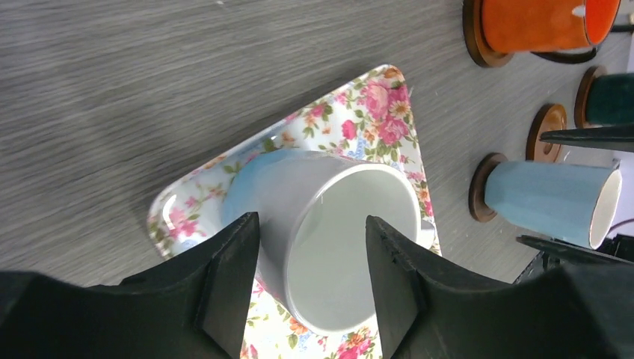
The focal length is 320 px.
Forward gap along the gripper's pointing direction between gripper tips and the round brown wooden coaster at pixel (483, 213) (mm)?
The fingertips would come level with the round brown wooden coaster at pixel (483, 213) after a forward move of 149 mm.
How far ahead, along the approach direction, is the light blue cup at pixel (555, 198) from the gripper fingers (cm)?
The axial distance from the jaws to the light blue cup at pixel (555, 198) is 11.2 cm.
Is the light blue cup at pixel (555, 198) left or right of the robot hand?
To bring the tool in line with the light blue cup at pixel (555, 198), nudge it right.
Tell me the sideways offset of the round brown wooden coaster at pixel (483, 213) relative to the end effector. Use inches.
Compared with the fingertips, the round brown wooden coaster at pixel (483, 213) sits off to the side by 8.4 in to the right.
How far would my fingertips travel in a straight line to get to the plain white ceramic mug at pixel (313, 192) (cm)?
The distance from the fingertips to the plain white ceramic mug at pixel (313, 192) is 2.1 cm.
